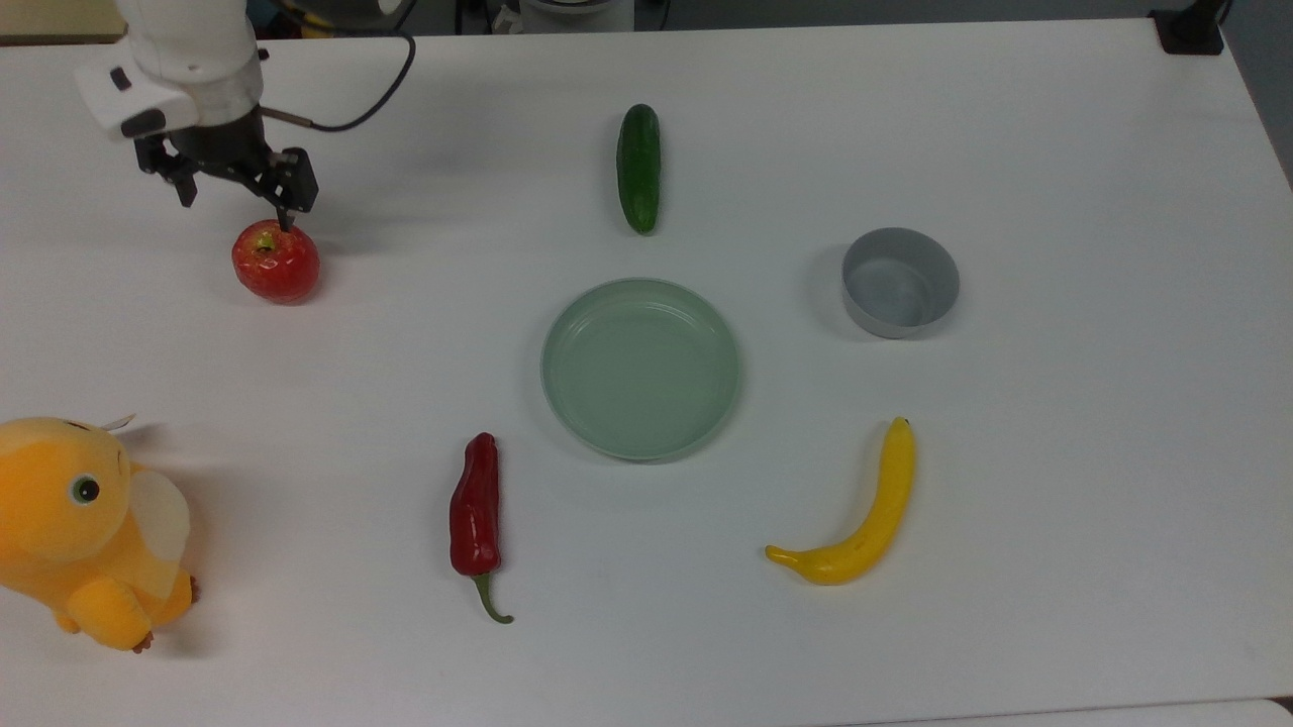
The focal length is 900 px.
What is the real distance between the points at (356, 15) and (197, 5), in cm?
11.0
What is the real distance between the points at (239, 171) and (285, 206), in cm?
5.4
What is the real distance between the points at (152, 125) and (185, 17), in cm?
10.8
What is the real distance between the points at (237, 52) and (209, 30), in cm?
3.8
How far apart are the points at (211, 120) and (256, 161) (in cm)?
8.3
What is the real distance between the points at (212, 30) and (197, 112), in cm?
8.1
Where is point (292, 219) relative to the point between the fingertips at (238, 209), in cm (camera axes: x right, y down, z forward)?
5.5, 1.1, -1.0
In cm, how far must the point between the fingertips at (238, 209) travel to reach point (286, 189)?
6.9
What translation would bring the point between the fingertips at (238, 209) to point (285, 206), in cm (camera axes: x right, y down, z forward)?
6.0, 0.4, -3.7
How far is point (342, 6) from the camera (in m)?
0.659
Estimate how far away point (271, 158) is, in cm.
78.5
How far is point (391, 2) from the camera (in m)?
0.680
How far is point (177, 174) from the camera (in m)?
0.811
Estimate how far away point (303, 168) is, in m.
0.798
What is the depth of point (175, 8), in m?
0.600
